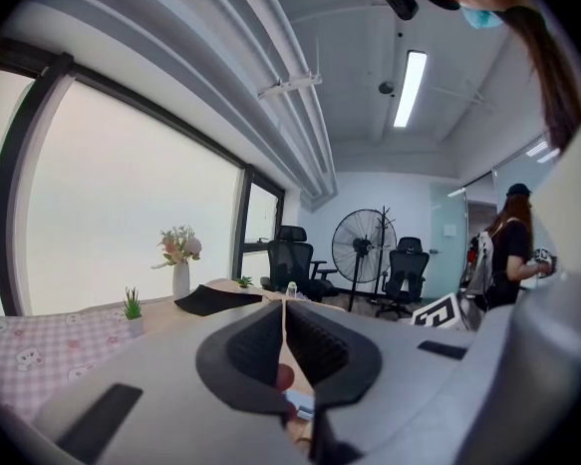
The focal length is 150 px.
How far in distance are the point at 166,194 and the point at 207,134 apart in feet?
1.859

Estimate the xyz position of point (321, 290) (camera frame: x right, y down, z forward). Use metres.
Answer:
(0.320, 0.602, 1.487)

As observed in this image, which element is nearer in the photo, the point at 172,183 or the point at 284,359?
the point at 284,359

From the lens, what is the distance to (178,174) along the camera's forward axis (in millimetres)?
882

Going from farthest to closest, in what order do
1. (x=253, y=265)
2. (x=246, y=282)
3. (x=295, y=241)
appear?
(x=253, y=265)
(x=295, y=241)
(x=246, y=282)

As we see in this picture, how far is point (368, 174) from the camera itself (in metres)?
2.865

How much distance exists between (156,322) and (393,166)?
12.782 ft

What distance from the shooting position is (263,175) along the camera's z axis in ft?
5.913

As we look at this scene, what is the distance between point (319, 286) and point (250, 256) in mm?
893

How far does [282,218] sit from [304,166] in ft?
2.850

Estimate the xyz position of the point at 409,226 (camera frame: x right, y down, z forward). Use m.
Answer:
(2.303, -0.108, 2.511)

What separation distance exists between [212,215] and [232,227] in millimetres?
285

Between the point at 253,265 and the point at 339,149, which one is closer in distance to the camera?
the point at 253,265

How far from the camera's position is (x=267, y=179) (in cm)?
191.3

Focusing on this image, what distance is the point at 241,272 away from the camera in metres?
1.669

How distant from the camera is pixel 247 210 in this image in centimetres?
155.2

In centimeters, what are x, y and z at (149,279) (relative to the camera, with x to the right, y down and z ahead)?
(-92.1, 32.5, 74.5)

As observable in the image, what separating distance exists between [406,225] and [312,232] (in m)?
1.894

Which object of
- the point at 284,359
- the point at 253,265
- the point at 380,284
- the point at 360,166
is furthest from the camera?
the point at 360,166

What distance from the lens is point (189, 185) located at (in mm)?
985

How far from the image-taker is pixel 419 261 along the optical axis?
5.371 ft

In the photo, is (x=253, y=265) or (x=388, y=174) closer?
(x=253, y=265)

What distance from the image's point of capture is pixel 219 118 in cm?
77.1
